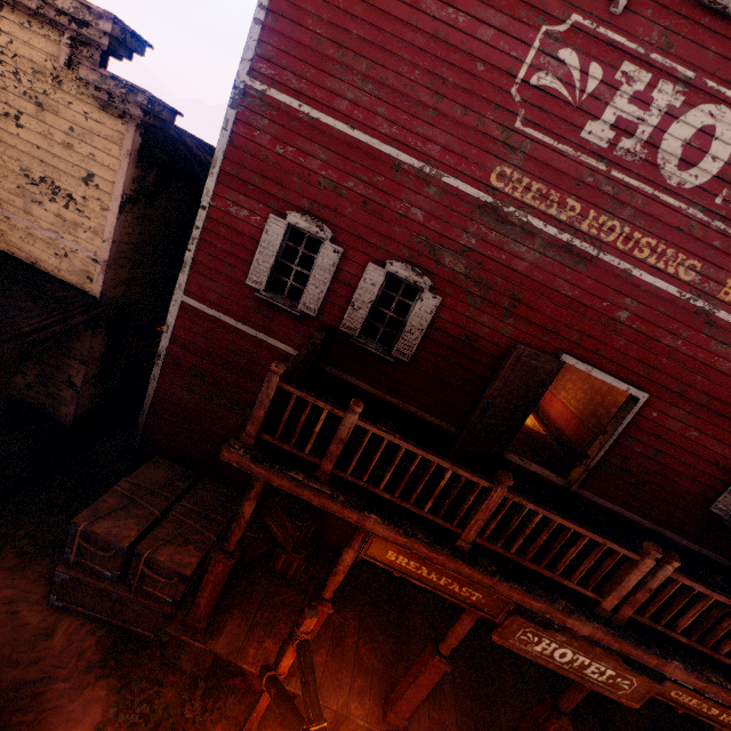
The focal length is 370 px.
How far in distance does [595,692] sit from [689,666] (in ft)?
16.6

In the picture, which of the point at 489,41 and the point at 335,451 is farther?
the point at 489,41

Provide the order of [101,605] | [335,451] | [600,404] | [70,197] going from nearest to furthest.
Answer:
[335,451] < [101,605] < [70,197] < [600,404]

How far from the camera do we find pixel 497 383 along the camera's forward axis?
588 cm

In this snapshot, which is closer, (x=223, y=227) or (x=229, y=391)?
(x=223, y=227)

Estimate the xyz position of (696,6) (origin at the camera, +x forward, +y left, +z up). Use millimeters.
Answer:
(5176, -4682, 5087)

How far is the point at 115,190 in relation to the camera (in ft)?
22.3

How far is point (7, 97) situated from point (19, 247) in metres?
2.62

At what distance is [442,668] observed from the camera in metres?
5.51

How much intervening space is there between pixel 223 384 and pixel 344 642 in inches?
217

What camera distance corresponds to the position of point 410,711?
230 inches

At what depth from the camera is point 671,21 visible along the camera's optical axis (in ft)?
17.2

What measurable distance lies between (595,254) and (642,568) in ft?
15.5

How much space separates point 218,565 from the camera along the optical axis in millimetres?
5512

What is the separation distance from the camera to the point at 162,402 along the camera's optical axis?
26.6 ft

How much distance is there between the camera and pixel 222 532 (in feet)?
23.3

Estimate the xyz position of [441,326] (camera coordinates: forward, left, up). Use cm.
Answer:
(685, -142, 74)

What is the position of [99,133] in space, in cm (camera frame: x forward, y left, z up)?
(656, 477, 417)

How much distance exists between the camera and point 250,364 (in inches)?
298

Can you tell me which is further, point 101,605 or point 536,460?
point 536,460

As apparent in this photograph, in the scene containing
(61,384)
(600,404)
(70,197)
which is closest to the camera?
(70,197)

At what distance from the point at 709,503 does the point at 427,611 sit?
20.1 ft

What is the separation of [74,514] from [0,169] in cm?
700
